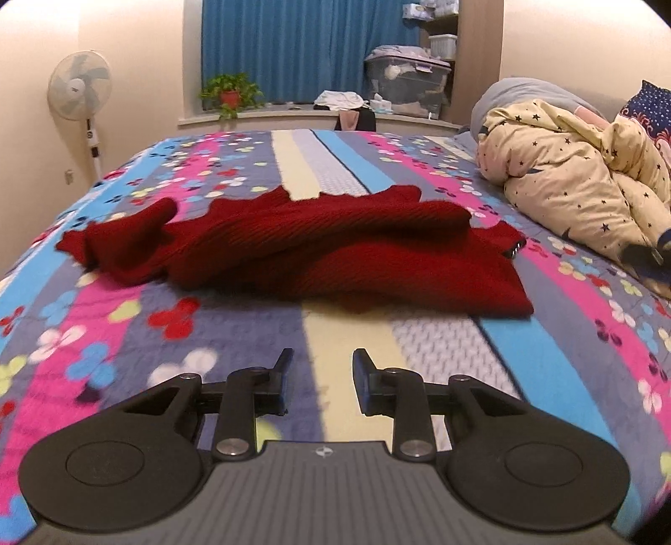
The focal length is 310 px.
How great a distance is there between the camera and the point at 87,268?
402 millimetres

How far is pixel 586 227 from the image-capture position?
0.554 m

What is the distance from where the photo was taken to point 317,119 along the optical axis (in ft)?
6.204

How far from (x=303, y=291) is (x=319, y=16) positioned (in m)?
2.664

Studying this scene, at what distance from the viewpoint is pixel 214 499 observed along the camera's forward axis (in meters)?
0.043

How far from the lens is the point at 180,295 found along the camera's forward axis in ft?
1.196

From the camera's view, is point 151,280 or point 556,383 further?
point 151,280

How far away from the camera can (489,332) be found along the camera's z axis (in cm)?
33.4

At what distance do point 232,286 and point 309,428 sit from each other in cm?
21.1

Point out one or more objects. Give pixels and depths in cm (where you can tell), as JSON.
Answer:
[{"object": "storage bin", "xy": [405, 80], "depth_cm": 184.1}, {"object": "standing fan", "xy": [82, 92]}, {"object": "crumpled dark red knit sweater", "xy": [302, 247], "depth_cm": 34.4}, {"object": "bunched cream star-print duvet", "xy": [579, 185], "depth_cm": 55.8}, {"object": "potted plant", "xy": [229, 94], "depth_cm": 180.9}]

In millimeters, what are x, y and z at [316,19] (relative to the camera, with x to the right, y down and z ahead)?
(-88, -2135, 1900)

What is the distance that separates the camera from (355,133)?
1429 millimetres

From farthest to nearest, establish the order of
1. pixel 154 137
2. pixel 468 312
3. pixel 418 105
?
pixel 418 105, pixel 154 137, pixel 468 312

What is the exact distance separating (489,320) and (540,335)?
0.080 metres

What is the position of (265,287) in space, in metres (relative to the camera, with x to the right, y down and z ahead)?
(-0.071, 0.009, 0.356)

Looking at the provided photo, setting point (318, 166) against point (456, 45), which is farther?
point (456, 45)

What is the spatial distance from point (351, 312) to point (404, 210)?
0.139 m

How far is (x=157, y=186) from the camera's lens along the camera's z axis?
28.38 inches
